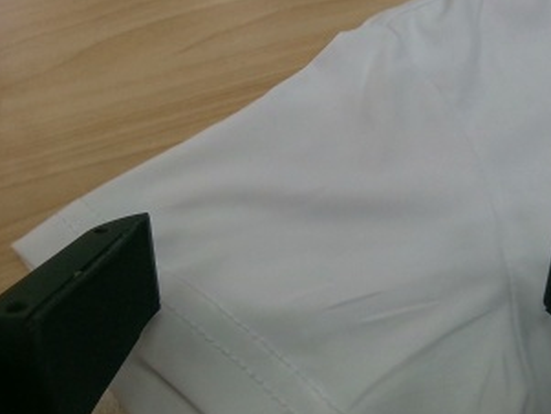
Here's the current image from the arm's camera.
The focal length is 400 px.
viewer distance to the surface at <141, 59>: 0.155 metres
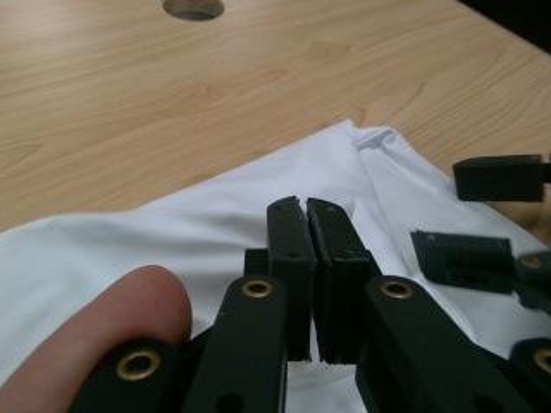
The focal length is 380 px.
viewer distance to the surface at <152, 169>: 0.201 metres
